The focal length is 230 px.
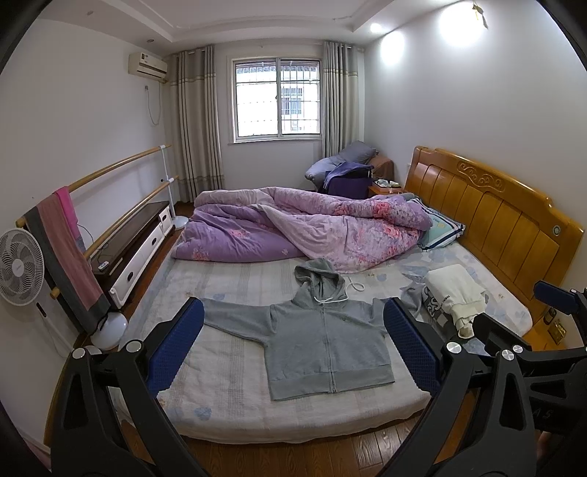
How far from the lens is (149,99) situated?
2136mm

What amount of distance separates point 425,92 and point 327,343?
2.270 metres

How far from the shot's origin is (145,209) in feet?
7.182

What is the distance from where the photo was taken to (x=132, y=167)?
2.011m

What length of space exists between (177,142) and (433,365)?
12.186 ft

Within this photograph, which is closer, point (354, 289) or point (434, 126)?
point (354, 289)

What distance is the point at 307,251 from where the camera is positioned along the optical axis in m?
1.219

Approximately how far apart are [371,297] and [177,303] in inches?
35.49

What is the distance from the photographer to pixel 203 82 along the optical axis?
251.9cm

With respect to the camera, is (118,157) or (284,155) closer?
(118,157)

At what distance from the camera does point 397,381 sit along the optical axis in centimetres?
57.8

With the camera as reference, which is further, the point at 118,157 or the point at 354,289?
the point at 118,157

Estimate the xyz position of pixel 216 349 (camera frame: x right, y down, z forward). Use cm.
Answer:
(-28.9, 42.7, 72.2)

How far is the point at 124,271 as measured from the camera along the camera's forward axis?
142.0 centimetres

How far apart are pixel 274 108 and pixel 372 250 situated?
2.898 m

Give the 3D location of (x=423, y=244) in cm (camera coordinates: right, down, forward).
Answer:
(85.3, 5.7, 129.8)

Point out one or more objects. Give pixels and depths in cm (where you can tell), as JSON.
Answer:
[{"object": "grey zip-up hoodie", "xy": [323, 341], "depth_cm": 76.3}, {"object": "crumpled purple quilt", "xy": [294, 228], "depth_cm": 126.9}, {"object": "fan", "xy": [18, 268]}]

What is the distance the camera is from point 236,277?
1.095m
